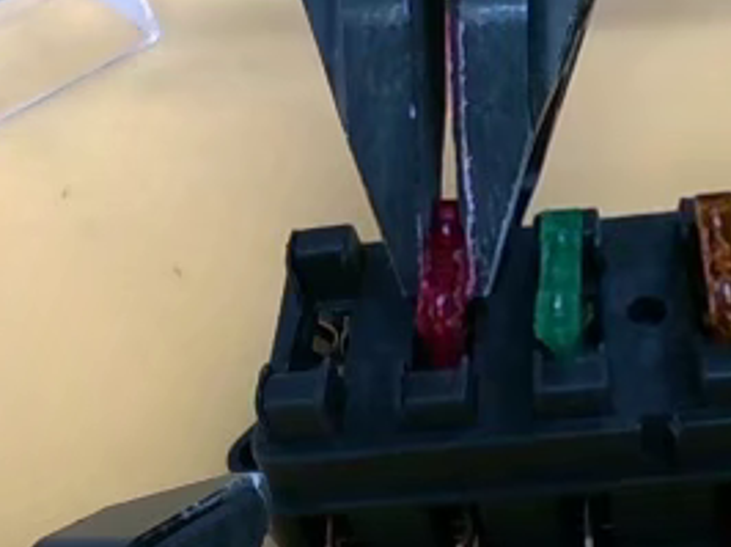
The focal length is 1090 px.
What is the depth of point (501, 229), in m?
0.12
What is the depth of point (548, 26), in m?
0.12
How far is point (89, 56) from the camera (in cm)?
21.5
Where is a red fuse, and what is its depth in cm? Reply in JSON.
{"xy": [443, 287], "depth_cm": 12.4}
